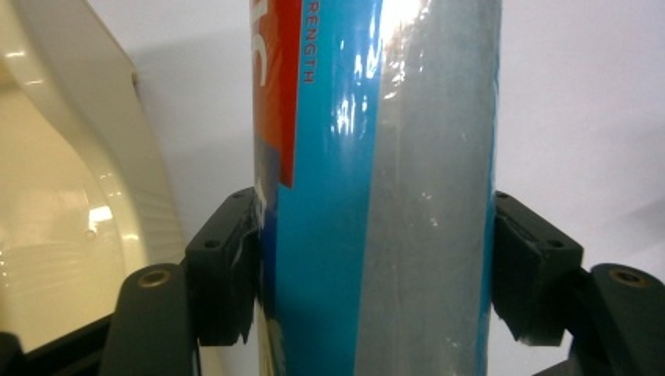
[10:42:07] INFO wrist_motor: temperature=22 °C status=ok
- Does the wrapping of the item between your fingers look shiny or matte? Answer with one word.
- Shiny
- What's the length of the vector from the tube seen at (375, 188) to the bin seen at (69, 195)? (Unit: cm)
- 30.7 cm
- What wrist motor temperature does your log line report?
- 22 °C
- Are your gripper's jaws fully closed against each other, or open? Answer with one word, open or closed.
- Open
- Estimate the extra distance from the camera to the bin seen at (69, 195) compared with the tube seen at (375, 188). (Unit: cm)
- 21.0 cm
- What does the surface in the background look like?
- A plain white surface
